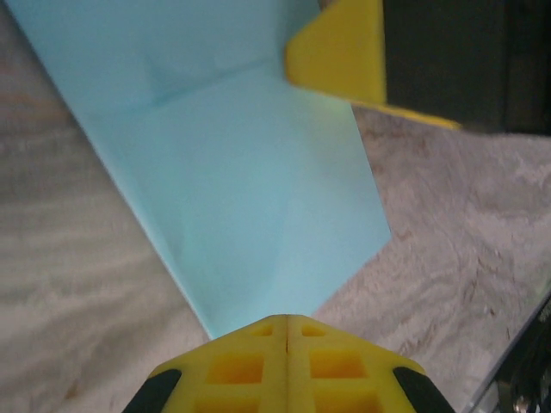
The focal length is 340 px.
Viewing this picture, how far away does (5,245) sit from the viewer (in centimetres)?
8.1

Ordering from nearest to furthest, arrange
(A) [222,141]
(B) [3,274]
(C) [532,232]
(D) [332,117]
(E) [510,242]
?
1. (B) [3,274]
2. (A) [222,141]
3. (D) [332,117]
4. (E) [510,242]
5. (C) [532,232]

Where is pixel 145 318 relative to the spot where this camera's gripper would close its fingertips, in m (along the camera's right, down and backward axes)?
(-0.042, -0.001, -0.009)

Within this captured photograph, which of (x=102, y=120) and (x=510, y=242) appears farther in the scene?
(x=510, y=242)

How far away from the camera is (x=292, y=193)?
0.13 metres

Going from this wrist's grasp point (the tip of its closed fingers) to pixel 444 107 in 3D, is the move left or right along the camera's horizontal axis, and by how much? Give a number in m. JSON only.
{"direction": "right", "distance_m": 0.045}

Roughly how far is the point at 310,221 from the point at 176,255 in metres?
0.06

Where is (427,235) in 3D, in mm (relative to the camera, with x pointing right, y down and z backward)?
(82, 16, -187)

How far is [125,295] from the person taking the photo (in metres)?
0.10

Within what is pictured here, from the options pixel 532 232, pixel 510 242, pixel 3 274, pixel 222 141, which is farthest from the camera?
pixel 532 232

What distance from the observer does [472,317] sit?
0.751 ft

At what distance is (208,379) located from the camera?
0.06m

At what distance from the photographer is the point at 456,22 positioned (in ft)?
0.28

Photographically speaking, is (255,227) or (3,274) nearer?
(3,274)

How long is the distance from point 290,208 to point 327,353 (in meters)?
0.07

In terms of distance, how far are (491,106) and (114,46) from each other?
0.10 m

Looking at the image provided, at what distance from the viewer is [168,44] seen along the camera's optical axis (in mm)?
98

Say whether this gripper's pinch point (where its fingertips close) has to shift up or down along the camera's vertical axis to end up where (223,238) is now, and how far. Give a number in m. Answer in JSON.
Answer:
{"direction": "up", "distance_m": 0.024}

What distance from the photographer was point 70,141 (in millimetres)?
86

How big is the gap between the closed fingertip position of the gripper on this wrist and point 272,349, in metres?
0.02

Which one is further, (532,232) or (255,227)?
(532,232)

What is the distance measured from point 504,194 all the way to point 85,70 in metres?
0.26

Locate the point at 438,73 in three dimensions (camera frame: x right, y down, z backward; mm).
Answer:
(43, -36, -91)

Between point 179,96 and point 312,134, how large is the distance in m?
0.05

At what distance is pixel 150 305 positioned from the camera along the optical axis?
0.336ft

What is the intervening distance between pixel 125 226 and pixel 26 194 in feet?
0.08

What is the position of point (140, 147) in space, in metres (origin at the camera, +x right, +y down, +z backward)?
(-0.040, -0.017, -0.096)
